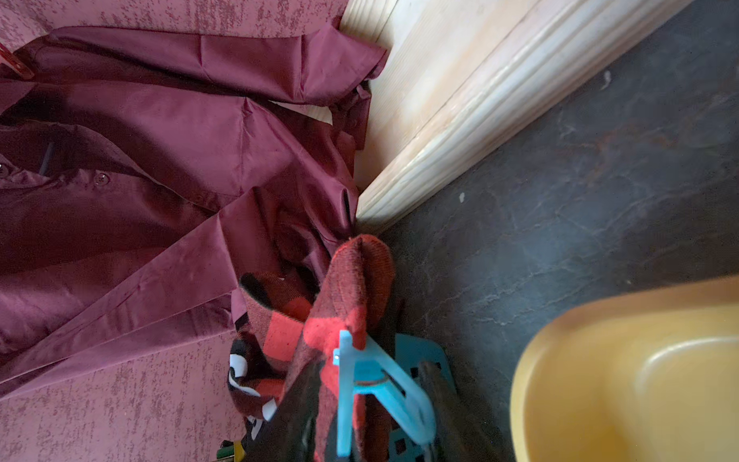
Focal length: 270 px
Who's closer to the camera, the point at <588, 34> or the point at <45, 195>?

point at <588, 34>

If I'm looking through this camera, how far away is the point at <663, 368> (cm)? Number only.

11.5

What's the camera depth reading for the point at <454, 368> (cm)? Number only.

21.7

How distant is the point at <647, 428> from the point at <454, 368> (cm)? Number only.

11.3

Camera-to-point at <647, 428> range (cm)? Number only.

11.9

